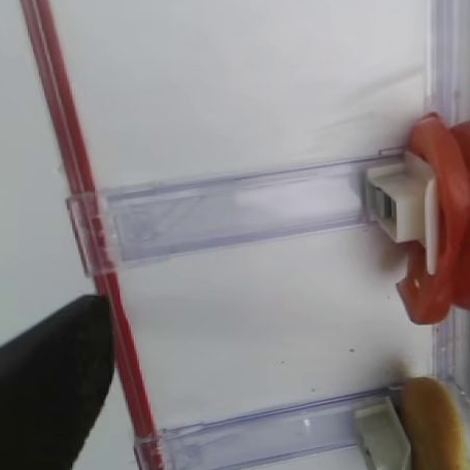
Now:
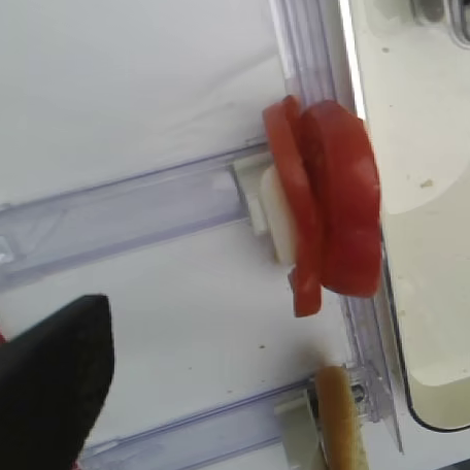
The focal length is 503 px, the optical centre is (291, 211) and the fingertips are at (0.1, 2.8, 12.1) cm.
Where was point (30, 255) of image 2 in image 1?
[163, 234]
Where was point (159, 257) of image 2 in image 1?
[276, 252]
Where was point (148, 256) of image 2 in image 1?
[266, 250]
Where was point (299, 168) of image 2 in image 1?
[464, 182]
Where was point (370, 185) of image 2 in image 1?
out of view
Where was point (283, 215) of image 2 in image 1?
[435, 225]
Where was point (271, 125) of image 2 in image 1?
[434, 138]
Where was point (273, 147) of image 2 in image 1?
[436, 159]
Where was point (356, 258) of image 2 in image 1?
out of view
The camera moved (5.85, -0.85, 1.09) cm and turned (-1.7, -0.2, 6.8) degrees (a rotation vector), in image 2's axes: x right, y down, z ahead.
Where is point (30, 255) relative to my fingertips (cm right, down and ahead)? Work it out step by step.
Same point in image 1: (163, 234)
Lens distortion: small
With the camera's turn undone = (163, 234) rotated by (1.7, 0.2, -6.8) degrees = (168, 234)
Shift in x = 168 - 30 = 138 px
Pixels from centre = 168 - 291 = -123 px
Depth = (focal length · move right - pixels from centre · move ahead) / shift = (503 · 5.85 - (-123) · 1.09) / 138 = (2942.55 - (-134.07)) / 138 = 3076.62 / 138 = 22.3 cm
Right of the camera = (x - centre x) · depth / focal length = (30 - 291) · 22.3 / 503 = -11.6 cm
Down from the camera = (y - centre y) · depth / focal length = (255 - 211) · 22.3 / 503 = 2.0 cm
From the fingertips = (right, down, depth) - fingertips = (-11.6, 2.0, 22.3) - (0.1, 2.8, 12.1) = (-11.7, -0.8, 10.2) cm
Would closing now pinch that exact spot? no
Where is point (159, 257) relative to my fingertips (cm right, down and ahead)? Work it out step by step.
Same point in image 1: (276, 252)
Lens distortion: small
With the camera's turn undone = (276, 252) rotated by (1.7, 0.2, -6.8) degrees = (282, 238)
Shift in x = 282 - 159 = 123 px
Pixels from centre = 282 - 291 = -9 px
Depth = (focal length · move right - pixels from centre · move ahead) / shift = (503 · 5.85 - (-9) · 1.09) / 123 = (2942.55 - (-9.81)) / 123 = 2952.36 / 123 = 24.0 cm
Right of the camera = (x - centre x) · depth / focal length = (159 - 291) · 24.0 / 503 = -6.3 cm
Down from the camera = (y - centre y) · depth / focal length = (257 - 211) · 24.0 / 503 = 2.2 cm
From the fingertips = (right, down, depth) - fingertips = (-6.3, 2.2, 24.0) - (0.1, 2.8, 12.1) = (-6.4, -0.6, 11.9) cm
Would closing now pinch that exact spot? no
